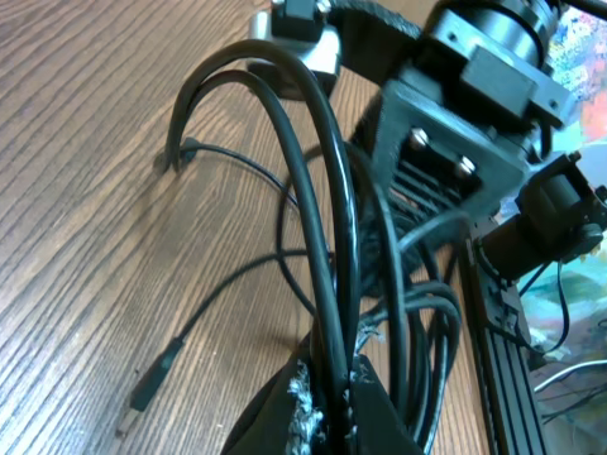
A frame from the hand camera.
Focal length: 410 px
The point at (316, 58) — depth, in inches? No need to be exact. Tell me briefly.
Along the camera's viewing axis, the point at (316, 58) is 7 inches out.
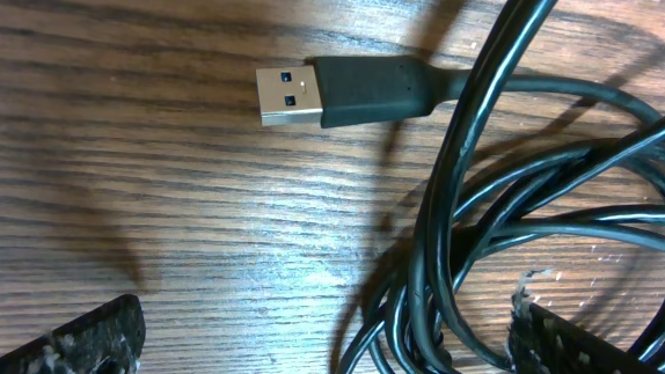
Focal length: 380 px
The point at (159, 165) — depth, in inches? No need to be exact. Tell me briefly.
Along the camera's viewing axis, the point at (159, 165) is 4 inches out.
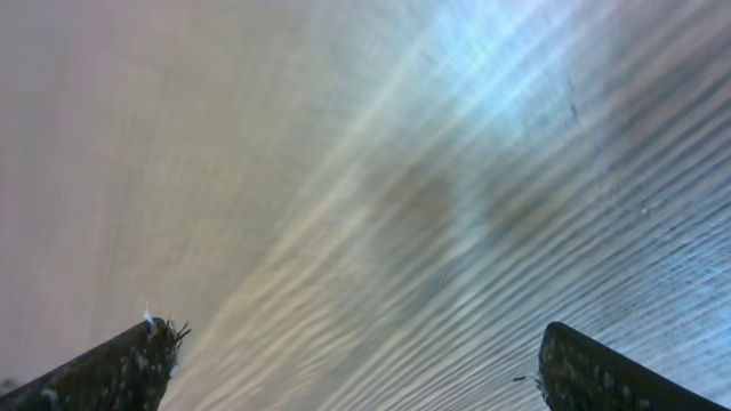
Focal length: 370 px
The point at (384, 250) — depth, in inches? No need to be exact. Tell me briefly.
Along the camera's viewing axis, the point at (384, 250) is 7 inches out.
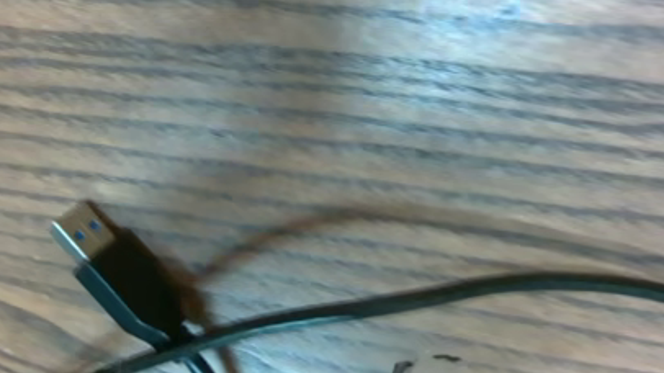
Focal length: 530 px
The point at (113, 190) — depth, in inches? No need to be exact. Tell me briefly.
Along the camera's viewing axis, the point at (113, 190) is 5 inches out.
